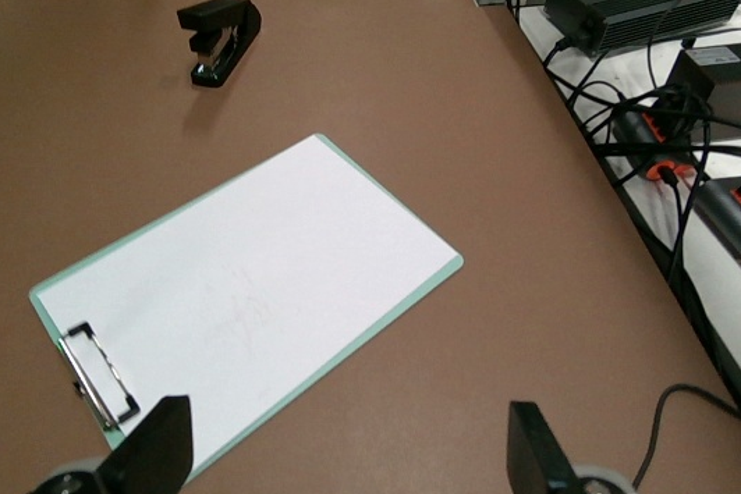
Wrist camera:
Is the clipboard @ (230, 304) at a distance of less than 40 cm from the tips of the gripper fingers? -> yes
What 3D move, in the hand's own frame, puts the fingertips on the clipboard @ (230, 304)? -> left: 12.1 cm / down: 4.7 cm / forward: 28.5 cm
